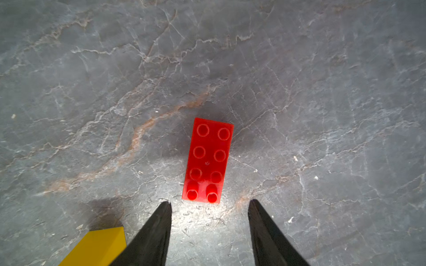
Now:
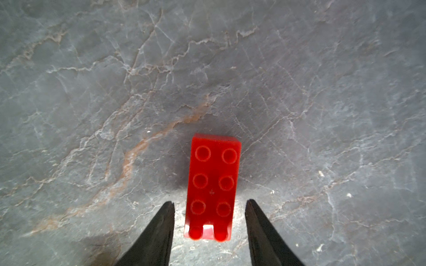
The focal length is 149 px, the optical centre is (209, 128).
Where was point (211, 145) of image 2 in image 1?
[209, 124]
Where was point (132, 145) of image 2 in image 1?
[141, 122]
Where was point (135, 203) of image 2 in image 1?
[140, 172]
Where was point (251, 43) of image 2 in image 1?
[247, 46]
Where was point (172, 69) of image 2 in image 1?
[181, 61]
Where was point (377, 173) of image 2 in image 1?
[338, 161]
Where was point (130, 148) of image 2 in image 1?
[140, 124]
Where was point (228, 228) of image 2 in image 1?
[218, 193]
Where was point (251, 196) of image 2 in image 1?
[238, 172]
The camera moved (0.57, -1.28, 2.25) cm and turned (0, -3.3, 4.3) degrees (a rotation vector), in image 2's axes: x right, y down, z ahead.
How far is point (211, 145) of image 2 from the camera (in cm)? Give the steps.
Match in image 1: (209, 124)
Lens distortion: small
With the camera's turn undone = (209, 124) rotated by (0, 3.3, -4.3) degrees = (217, 124)
Shift in y = 124 - 145 = -21 px
Pixels from centre = 124 - 128 = -4 px
Depth = (focal length * move down - pixels from centre * move ahead) / shift = (149 * (-1.28) - (-4) * 2.25) / (-21) = (-190.72 - (-9)) / (-21) = -181.72 / (-21) = 8.7 cm
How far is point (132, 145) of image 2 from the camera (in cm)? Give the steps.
Match in image 1: (141, 122)
Lens distortion: small
With the camera's turn undone = (141, 122) rotated by (0, 3.3, -4.3) degrees = (151, 127)
Shift in x = 151 - 132 = 19 px
Pixels from centre = 151 - 209 = -58 px
Depth = (focal length * move right - pixels from centre * move ahead) / shift = (149 * 0.57 - (-58) * 2.25) / 19 = (84.93 - (-130.5)) / 19 = 215.43 / 19 = 11.3 cm
